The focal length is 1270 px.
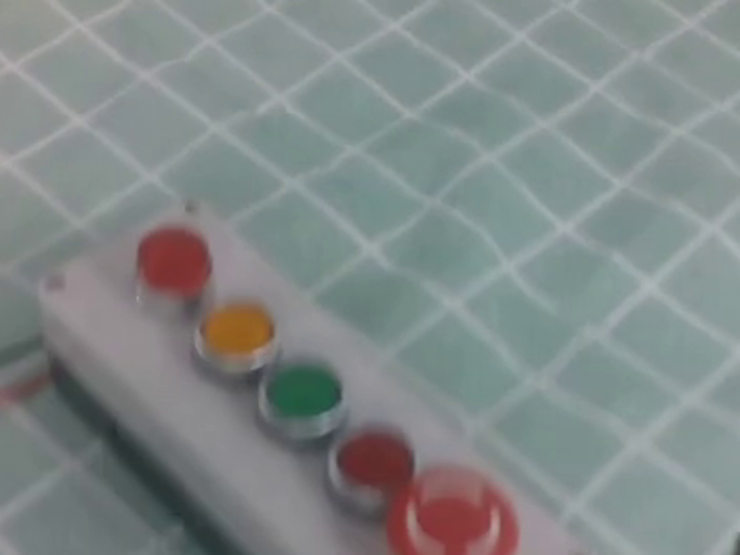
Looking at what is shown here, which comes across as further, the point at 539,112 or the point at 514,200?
the point at 539,112

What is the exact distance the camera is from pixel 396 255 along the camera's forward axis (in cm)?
54.3

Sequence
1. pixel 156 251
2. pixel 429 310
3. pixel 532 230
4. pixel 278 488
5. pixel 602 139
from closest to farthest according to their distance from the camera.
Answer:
pixel 278 488 < pixel 156 251 < pixel 429 310 < pixel 532 230 < pixel 602 139

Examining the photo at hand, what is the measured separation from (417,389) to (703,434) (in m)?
0.11

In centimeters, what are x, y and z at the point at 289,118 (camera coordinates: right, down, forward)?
(-3.8, -7.3, 59.5)

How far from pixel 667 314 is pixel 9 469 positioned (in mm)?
274

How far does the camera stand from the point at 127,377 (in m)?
0.41

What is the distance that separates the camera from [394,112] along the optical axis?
1.982 ft

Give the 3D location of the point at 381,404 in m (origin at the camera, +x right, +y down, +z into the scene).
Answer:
(0.004, 0.041, 0.410)

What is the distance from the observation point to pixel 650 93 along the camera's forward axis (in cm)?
62.7

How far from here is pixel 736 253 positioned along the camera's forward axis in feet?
1.85

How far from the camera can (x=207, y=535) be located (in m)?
0.43

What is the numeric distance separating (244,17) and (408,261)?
174 mm

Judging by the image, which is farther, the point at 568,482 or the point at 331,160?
the point at 331,160

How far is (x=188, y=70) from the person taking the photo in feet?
2.00

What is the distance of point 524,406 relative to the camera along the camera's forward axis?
49.6cm

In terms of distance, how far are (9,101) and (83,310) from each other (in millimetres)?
192

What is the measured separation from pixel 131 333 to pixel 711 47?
1.200 ft

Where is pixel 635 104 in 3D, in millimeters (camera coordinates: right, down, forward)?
(127, -82, 622)

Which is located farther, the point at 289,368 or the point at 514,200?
the point at 514,200

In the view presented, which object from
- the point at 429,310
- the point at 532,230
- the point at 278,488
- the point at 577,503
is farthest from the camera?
the point at 532,230

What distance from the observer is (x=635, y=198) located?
57.9 cm

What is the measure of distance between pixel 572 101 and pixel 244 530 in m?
0.31
